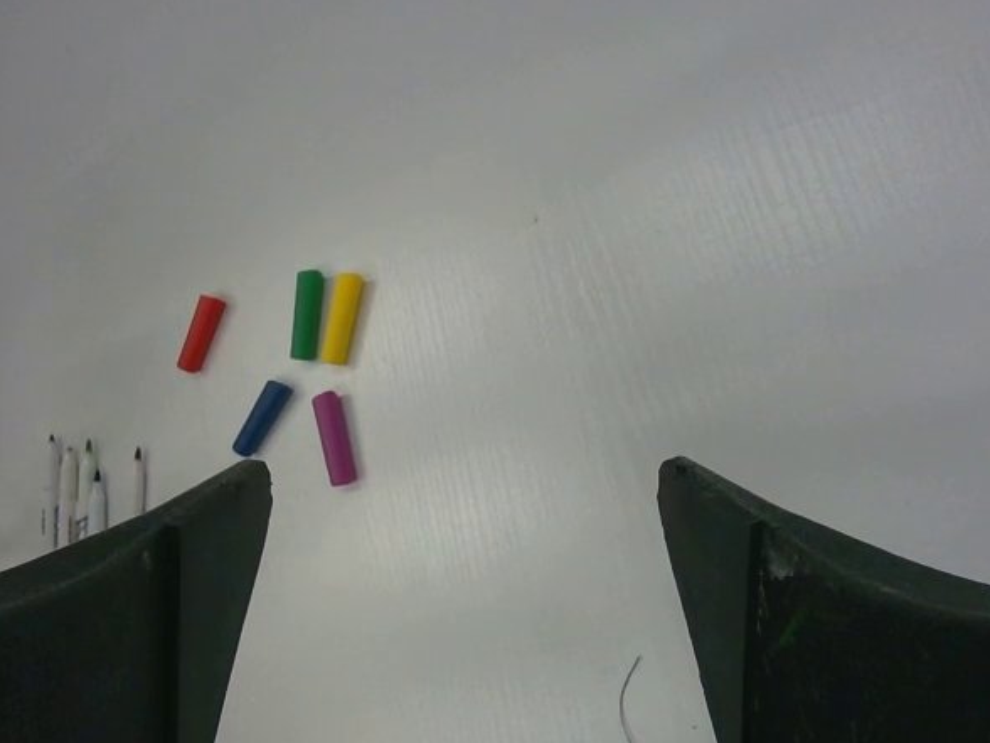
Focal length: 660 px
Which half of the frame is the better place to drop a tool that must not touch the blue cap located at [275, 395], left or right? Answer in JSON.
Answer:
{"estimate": "right"}
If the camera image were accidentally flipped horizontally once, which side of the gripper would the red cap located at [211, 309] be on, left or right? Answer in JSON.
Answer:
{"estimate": "right"}
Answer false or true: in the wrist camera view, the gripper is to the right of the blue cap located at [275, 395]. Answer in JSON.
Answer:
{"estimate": "true"}
